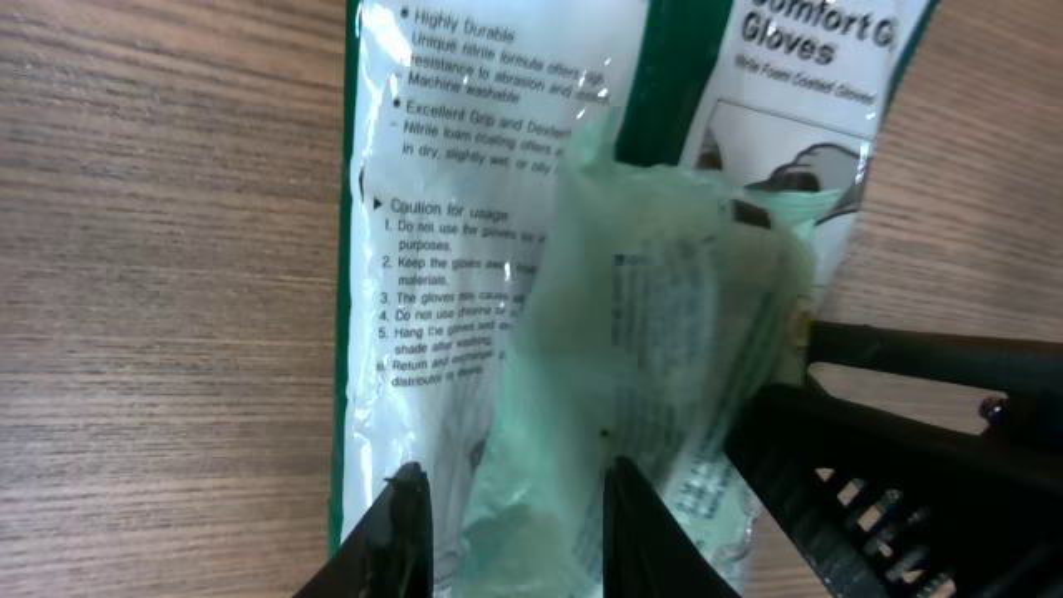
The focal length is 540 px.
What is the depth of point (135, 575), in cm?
12.5
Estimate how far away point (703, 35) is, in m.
0.11
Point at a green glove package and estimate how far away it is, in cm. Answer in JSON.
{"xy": [661, 323], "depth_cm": 9.1}
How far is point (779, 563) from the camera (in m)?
0.20
